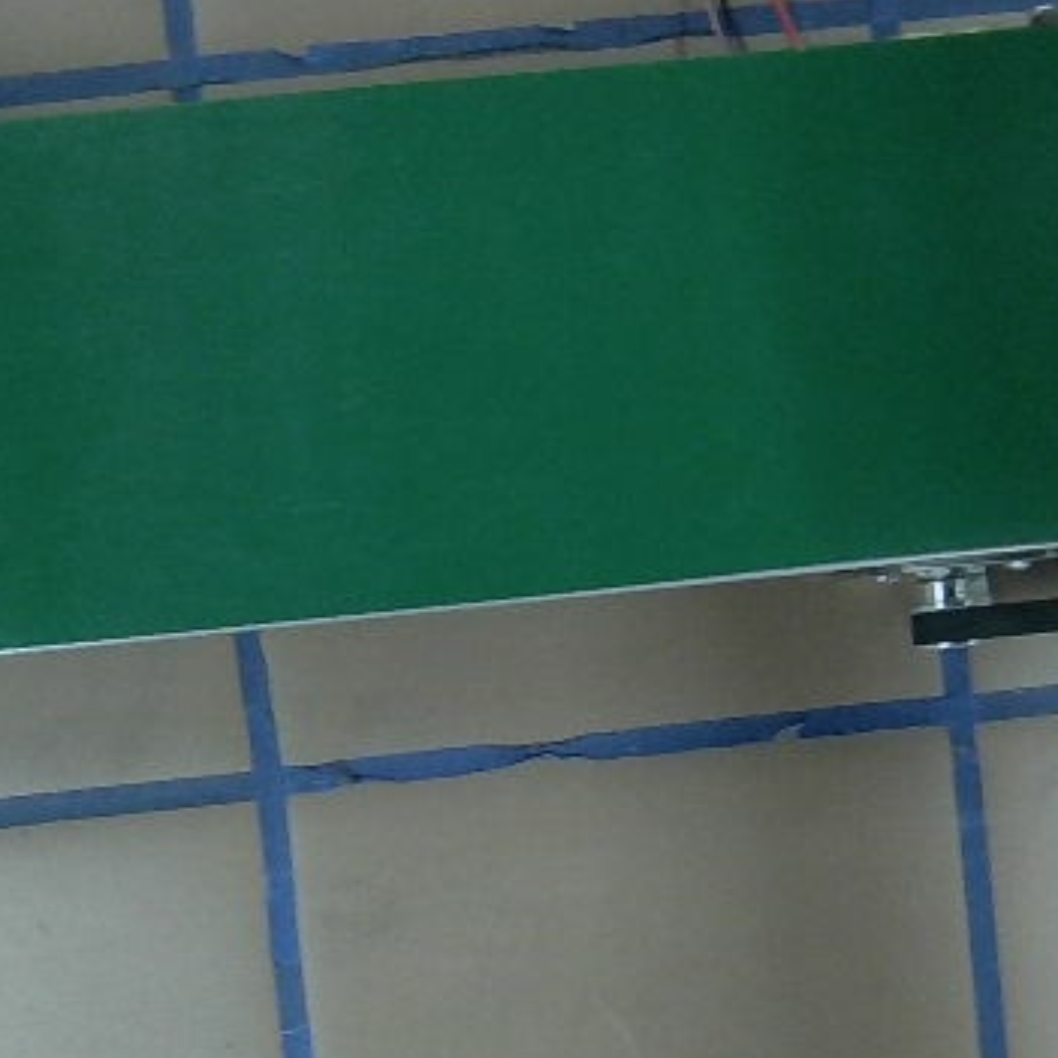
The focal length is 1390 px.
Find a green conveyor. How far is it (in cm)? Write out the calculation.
Pixel: (200, 366)
Opposite edges: (344, 91), (396, 606)
Size in pixels = sqrt((396 - 344)^2 + (606 - 91)^2) = 518 px
Real size ≈ 14.8 cm
Depth = focal length * real size / size in pixels = 1390 * 14.8 / 518 = 39.7 cm
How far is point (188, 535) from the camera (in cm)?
39.9
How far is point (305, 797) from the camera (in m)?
0.477
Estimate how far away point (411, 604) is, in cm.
39.9
